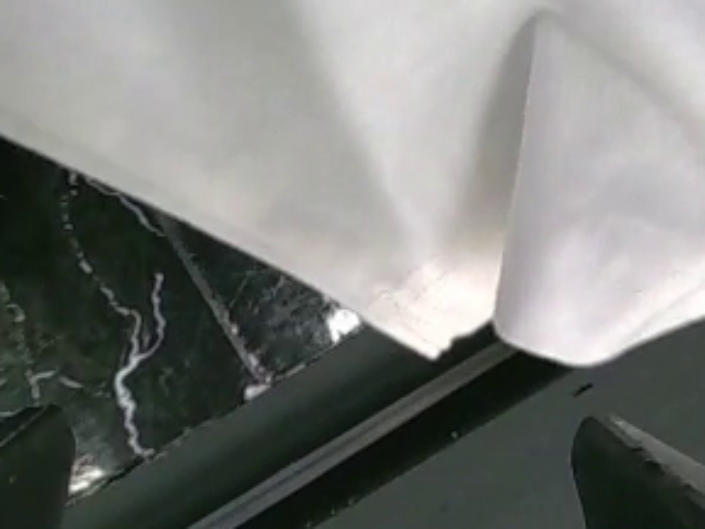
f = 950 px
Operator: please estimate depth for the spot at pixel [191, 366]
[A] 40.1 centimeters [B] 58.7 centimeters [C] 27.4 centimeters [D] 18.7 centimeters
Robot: [D] 18.7 centimeters
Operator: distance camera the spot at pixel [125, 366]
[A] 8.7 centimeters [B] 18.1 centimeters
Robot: [B] 18.1 centimeters
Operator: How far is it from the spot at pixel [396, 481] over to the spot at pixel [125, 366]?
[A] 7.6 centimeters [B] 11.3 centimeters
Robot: [A] 7.6 centimeters
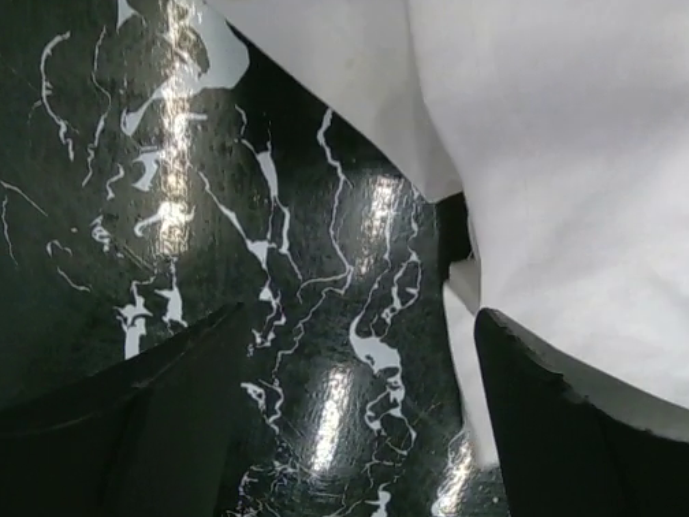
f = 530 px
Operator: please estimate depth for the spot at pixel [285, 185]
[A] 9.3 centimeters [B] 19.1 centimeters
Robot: [B] 19.1 centimeters
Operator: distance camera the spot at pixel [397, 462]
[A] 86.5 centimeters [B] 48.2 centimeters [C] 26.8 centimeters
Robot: [C] 26.8 centimeters
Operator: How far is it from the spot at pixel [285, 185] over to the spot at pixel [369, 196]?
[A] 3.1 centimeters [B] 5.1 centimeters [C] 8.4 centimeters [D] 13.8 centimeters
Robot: [A] 3.1 centimeters
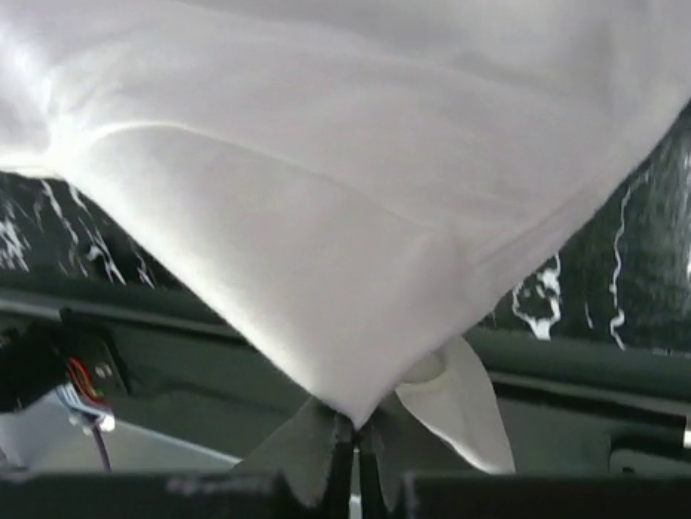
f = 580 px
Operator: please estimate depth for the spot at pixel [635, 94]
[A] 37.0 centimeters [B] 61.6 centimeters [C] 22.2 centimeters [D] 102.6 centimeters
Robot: [C] 22.2 centimeters
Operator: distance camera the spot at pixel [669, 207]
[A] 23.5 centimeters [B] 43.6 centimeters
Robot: [A] 23.5 centimeters
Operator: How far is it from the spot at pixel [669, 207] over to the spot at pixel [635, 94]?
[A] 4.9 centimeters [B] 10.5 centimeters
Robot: [A] 4.9 centimeters
